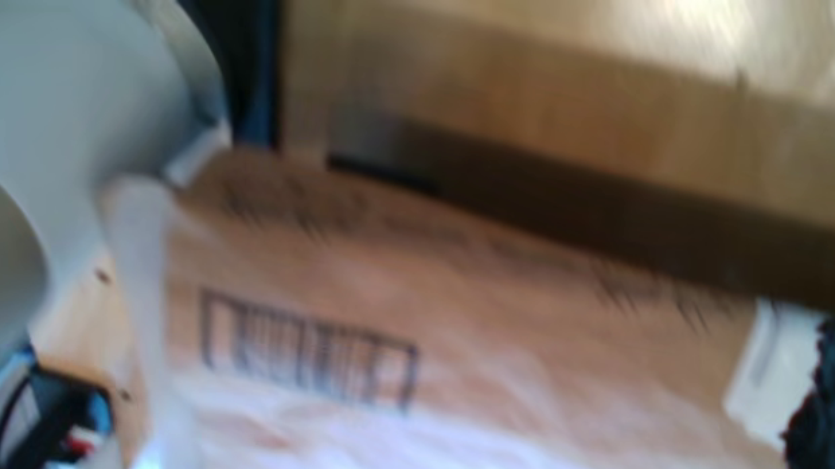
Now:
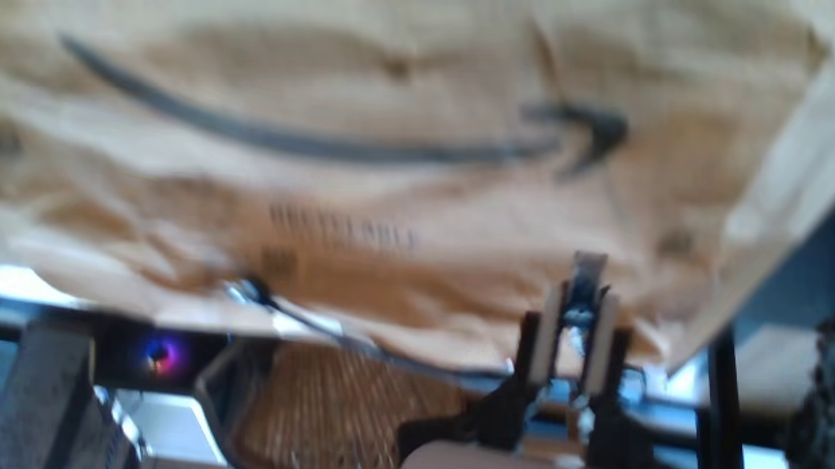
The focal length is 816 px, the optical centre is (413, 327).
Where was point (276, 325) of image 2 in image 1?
out of view
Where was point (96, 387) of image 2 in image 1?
out of view
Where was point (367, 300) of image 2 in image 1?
out of view
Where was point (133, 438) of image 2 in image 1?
out of view
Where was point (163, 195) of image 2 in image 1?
out of view
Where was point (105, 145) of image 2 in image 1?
out of view
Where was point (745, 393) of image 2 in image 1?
out of view
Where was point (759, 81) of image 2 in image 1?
out of view
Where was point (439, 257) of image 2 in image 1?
out of view
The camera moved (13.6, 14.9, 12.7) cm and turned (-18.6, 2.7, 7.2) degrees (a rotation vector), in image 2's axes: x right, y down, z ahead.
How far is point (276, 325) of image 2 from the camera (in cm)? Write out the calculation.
Match in image 1: out of view, so can't triangulate
Depth: about 59.5 cm
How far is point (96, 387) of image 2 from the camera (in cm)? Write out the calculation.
Match in image 1: out of view, so can't triangulate
Depth: about 175.7 cm
